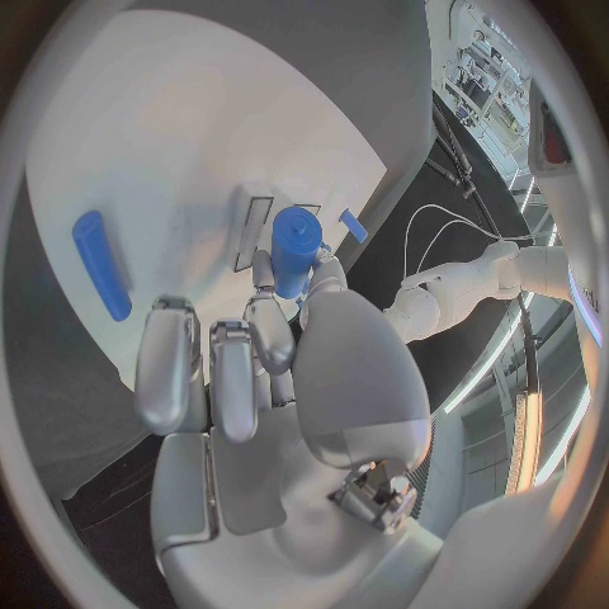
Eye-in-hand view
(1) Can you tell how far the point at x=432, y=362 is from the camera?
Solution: 800mm.
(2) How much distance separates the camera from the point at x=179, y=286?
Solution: 107mm.
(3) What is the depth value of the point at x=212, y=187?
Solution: 80mm.
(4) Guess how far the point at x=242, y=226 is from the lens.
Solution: 105mm.
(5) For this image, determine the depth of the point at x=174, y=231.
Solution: 79mm.
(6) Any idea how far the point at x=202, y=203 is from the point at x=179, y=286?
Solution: 54mm.
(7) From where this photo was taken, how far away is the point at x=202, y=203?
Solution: 82mm.
